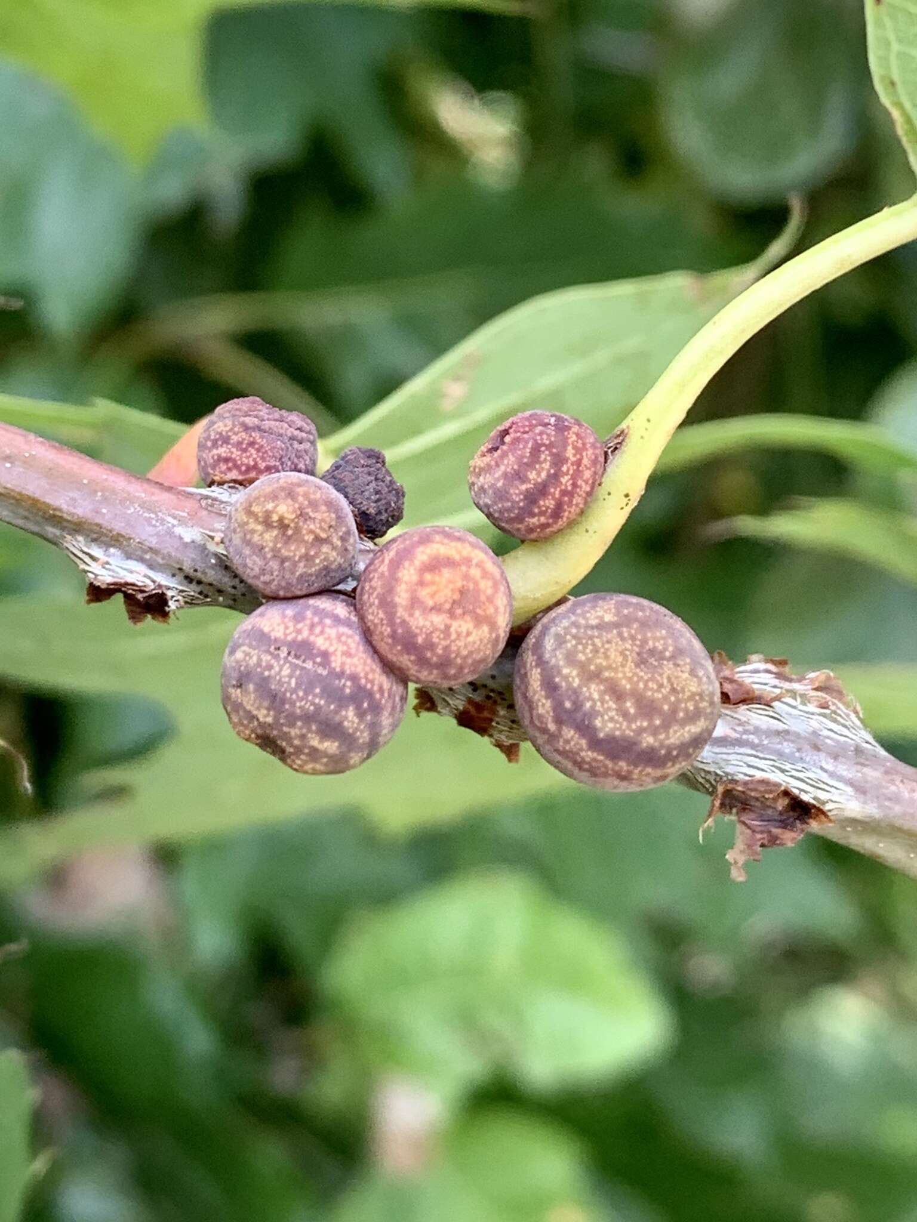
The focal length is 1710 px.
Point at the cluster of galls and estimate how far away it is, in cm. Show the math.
Position in the image: (437, 607)
Edge pixels: (202, 475), (716, 710)
Size in the image = √((716 - 202)² + (710 - 475)²) = 565 px
True size ≈ 1.5 cm
Distance = focal length × true size / size in the image = 1710 × 1.5 / 565 = 4.5 cm
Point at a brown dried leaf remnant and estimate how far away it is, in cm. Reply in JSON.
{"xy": [762, 819], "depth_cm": 4.7}
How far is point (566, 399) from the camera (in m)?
0.07
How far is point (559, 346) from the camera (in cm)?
6.7
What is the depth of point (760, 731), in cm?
4.8
